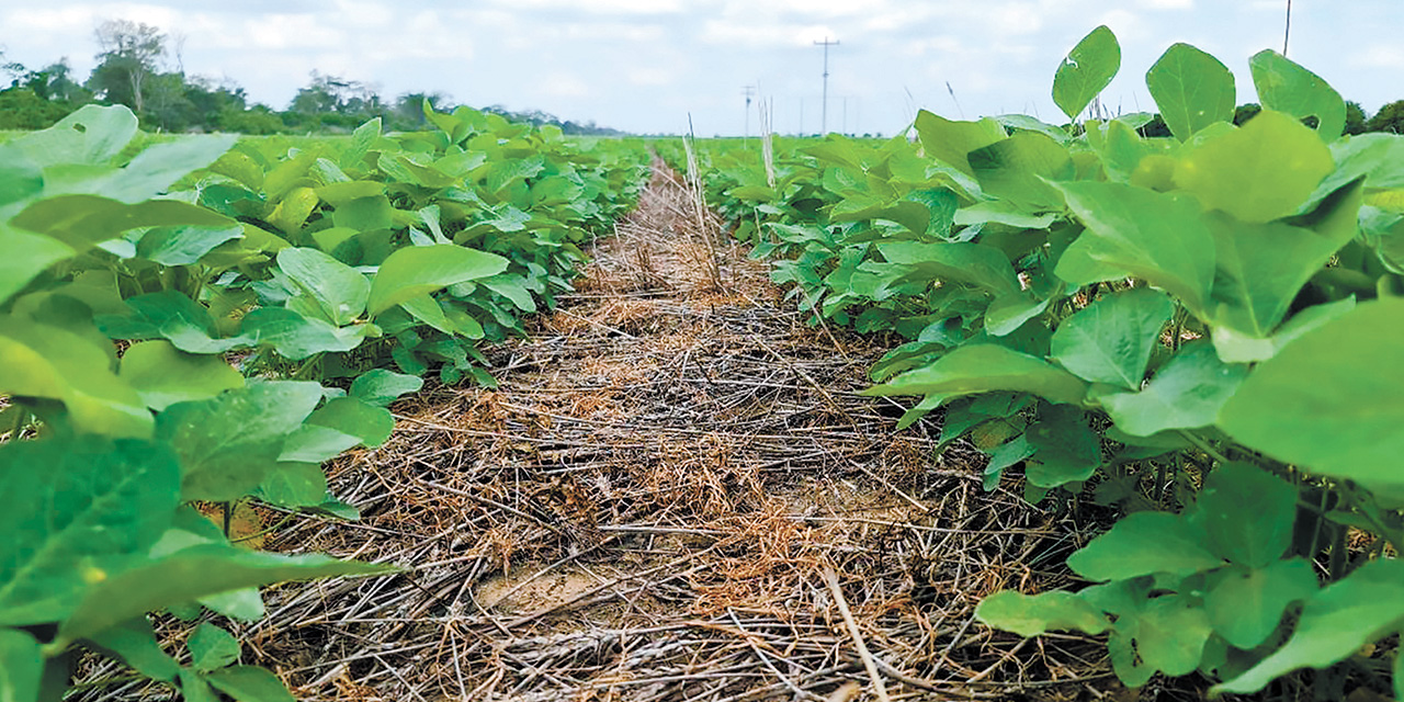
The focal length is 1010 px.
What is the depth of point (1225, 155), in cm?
36.8
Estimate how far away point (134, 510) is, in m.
0.292
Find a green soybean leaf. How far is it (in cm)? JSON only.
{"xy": [194, 581], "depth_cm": 28.4}
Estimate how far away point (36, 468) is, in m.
0.288
